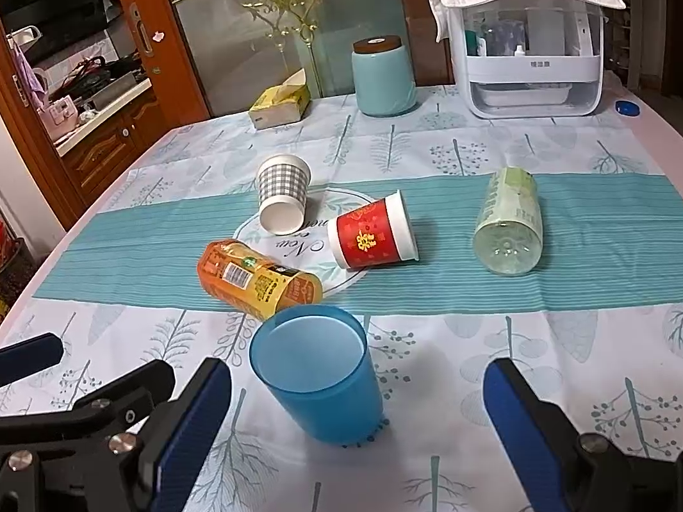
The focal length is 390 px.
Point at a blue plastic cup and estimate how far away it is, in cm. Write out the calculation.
Position in the image: (311, 354)
Opposite edges: (269, 388), (371, 362)
Apparent size = sqrt((371 - 269)^2 + (388 - 362)^2) = 105 px
Actual size ≈ 6.0 cm
Distance = focal length * actual size / apparent size = 390 * 6.0 / 105 = 22.3 cm
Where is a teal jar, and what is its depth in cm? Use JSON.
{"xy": [382, 68], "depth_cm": 61.6}
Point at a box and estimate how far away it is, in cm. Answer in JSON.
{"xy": [282, 103], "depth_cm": 71.7}
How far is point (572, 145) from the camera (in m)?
0.509
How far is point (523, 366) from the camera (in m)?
0.286
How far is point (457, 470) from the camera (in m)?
0.238
